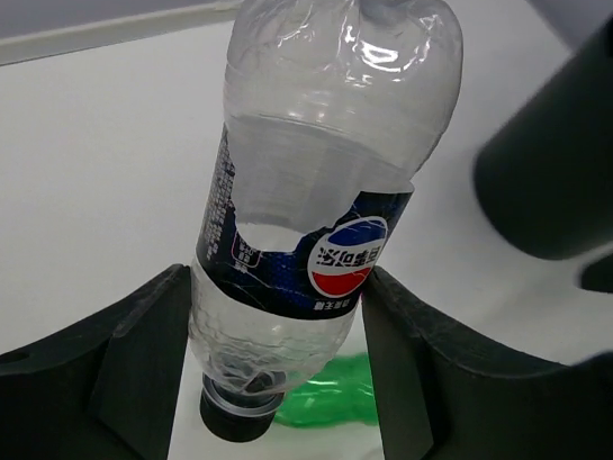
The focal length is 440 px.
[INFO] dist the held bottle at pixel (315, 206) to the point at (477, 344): 5 cm.
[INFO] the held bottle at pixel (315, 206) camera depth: 11 cm.
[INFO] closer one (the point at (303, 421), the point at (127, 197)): The point at (303, 421).
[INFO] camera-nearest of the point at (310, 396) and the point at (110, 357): The point at (110, 357).
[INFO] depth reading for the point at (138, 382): 9 cm.
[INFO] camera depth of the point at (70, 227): 40 cm.
